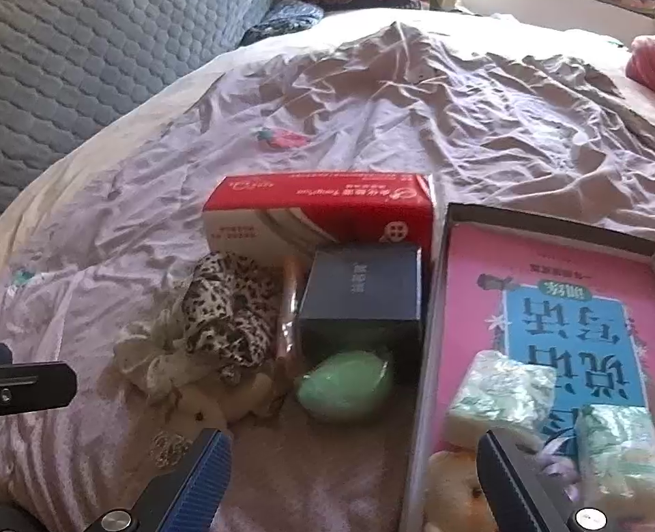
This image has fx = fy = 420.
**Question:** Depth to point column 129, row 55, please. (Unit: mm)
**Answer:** Roughly 822 mm.

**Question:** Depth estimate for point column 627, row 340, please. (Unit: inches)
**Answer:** Roughly 10.8 in.

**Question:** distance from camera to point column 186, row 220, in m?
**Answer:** Roughly 0.445 m.

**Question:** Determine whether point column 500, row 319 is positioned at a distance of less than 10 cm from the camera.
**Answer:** No.

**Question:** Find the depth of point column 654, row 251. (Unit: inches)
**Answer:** Roughly 12.8 in.

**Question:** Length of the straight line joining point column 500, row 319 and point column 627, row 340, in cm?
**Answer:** Roughly 11.4 cm.

